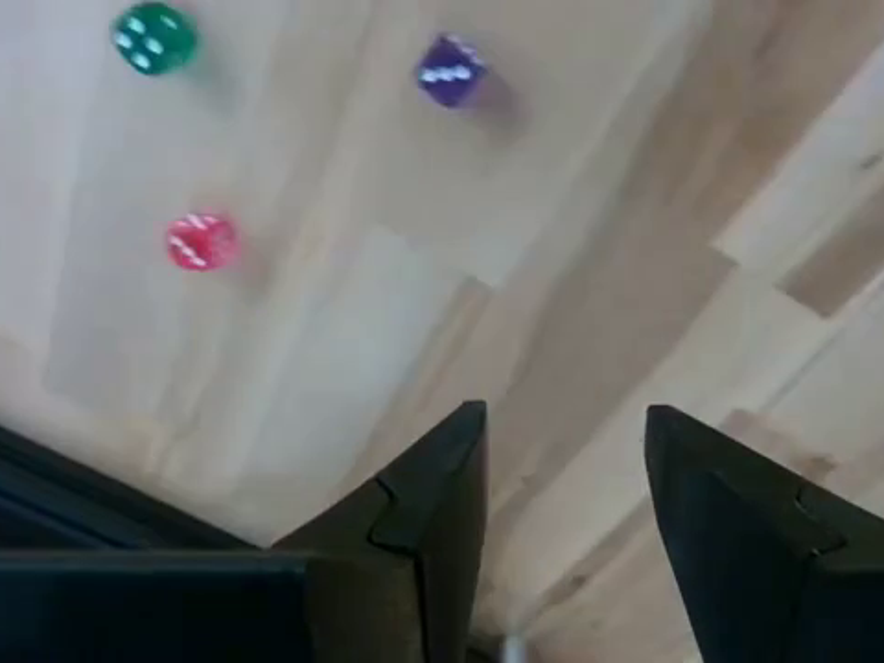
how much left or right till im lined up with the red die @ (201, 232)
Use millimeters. 105 millimeters left
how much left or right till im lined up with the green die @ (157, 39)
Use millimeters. 102 millimeters left
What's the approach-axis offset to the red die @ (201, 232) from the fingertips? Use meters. 0.085 meters
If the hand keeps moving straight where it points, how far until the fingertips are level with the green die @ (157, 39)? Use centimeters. 7.4 centimeters
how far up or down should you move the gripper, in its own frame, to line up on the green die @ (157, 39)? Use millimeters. 75 millimeters up
